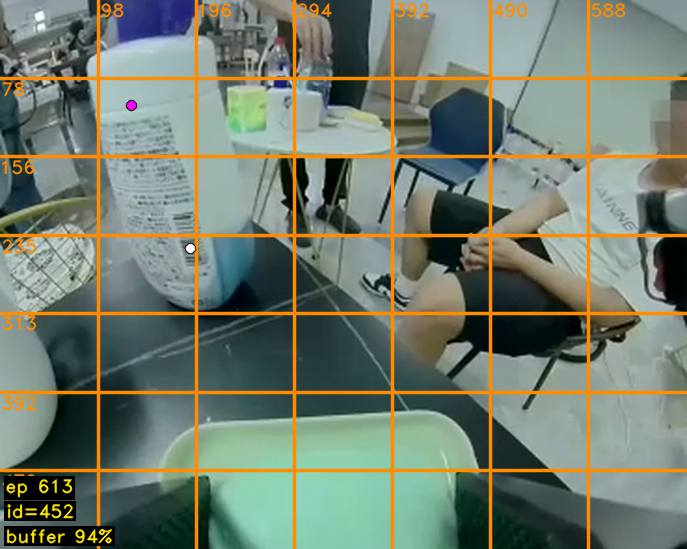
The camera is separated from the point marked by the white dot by 11 cm.
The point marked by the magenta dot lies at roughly 8 cm from the camera.
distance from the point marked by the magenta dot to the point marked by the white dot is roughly 6 cm
